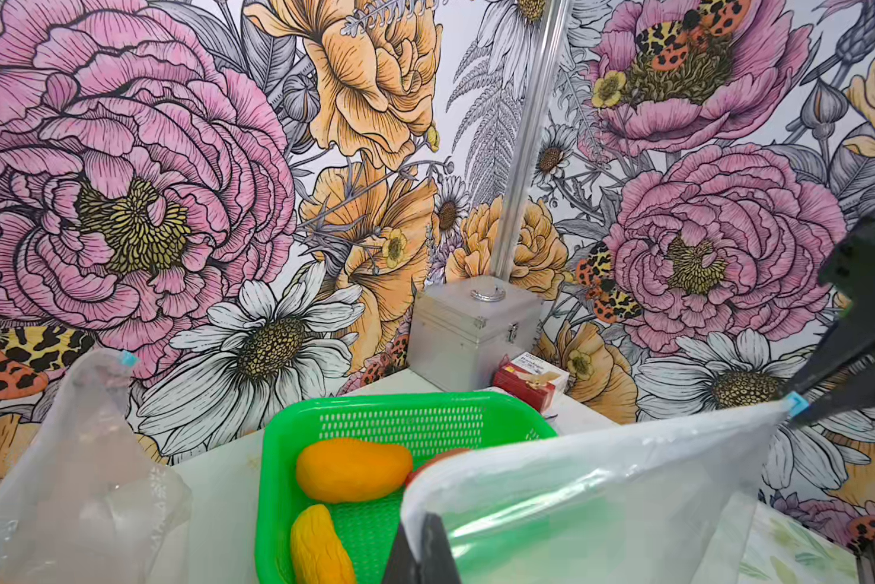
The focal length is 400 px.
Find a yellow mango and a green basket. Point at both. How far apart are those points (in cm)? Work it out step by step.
Yellow mango: at (347, 470), depth ≈ 48.3 cm
Green basket: at (433, 423), depth ≈ 58.1 cm
Difference across the image ≈ 11.1 cm
Depth difference = 58.1 - 48.3 = 9.8 cm
Distance = √(difference across the image² + depth difference²) = √(11.1² + 9.8²) = 14.8 cm
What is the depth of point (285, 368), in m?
0.61
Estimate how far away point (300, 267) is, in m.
0.57
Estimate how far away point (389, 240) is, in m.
0.69
